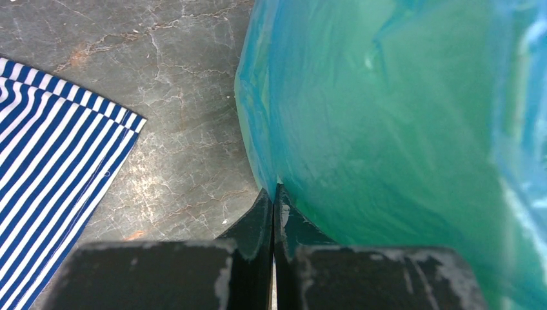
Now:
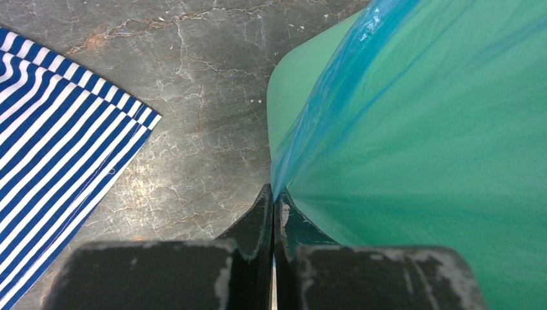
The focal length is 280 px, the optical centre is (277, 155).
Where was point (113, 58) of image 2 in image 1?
[96, 71]
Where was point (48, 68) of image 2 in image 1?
[38, 87]
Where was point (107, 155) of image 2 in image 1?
[101, 160]
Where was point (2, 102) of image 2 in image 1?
[1, 121]
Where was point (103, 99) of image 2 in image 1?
[91, 109]
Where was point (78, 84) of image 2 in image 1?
[67, 98]
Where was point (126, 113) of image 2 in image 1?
[114, 120]
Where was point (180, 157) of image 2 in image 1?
[168, 155]
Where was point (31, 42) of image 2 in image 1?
[21, 65]
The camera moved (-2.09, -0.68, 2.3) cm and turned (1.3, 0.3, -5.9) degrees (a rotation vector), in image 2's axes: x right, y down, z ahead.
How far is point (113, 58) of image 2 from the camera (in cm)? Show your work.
In image 1: (96, 71)
Lens distortion: small
Corrected for the turn = (96, 71) rotated by (-1.3, -0.3, 5.9) degrees = (104, 59)
Parallax in x = 104 - 113 = -9 px, too small to triangulate
Depth by eye ≈ 21.5 cm
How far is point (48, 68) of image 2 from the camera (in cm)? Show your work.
In image 1: (38, 87)
Lens distortion: small
Corrected for the turn = (38, 87) rotated by (-1.3, -0.3, 5.9) degrees = (45, 69)
Parallax in x = 45 - 48 = -3 px, too small to triangulate
Depth by eye ≈ 19.7 cm
